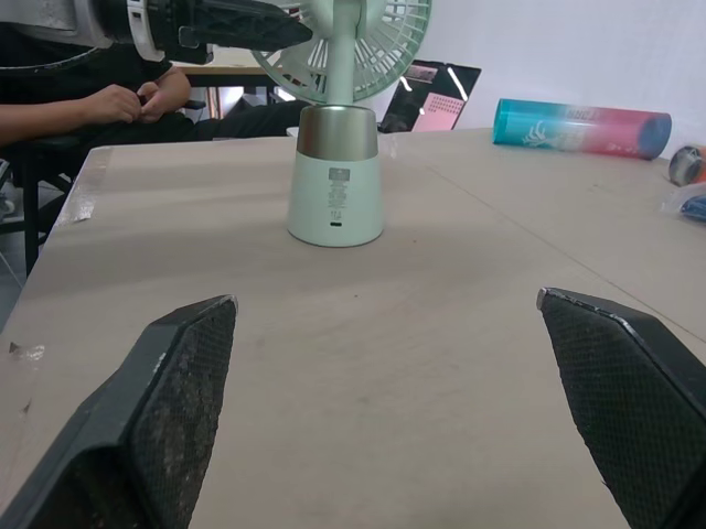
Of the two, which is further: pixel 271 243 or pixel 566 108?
pixel 566 108

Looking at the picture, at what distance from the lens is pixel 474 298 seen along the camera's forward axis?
0.289m

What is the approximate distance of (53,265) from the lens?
0.305 m

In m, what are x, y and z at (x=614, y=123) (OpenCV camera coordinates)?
(0.380, -0.211, 0.613)

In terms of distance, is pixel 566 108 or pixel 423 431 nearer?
pixel 423 431

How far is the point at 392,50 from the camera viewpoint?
1.063ft

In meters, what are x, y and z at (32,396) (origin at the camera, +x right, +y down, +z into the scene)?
(-0.152, 0.060, 0.204)

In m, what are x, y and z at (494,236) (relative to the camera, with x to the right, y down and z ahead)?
(0.124, -0.029, 0.375)

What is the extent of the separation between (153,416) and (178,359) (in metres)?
0.010

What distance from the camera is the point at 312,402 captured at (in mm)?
204

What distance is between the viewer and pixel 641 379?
67mm

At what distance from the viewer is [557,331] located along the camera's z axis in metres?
0.093

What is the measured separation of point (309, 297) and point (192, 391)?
20.8cm

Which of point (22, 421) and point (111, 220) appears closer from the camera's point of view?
point (22, 421)

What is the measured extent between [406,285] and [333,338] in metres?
0.077

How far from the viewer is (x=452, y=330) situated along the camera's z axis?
25.8 centimetres

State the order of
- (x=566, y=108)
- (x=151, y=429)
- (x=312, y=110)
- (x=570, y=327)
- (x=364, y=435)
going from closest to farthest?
(x=151, y=429) → (x=570, y=327) → (x=364, y=435) → (x=312, y=110) → (x=566, y=108)

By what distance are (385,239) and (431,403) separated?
17.9 cm

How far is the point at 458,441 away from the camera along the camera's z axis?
188 millimetres

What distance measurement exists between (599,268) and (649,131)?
41.1 centimetres

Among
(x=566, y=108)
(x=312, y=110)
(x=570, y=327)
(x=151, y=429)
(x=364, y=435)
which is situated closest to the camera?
(x=151, y=429)

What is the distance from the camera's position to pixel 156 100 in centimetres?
115.7

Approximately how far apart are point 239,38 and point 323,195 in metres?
0.121
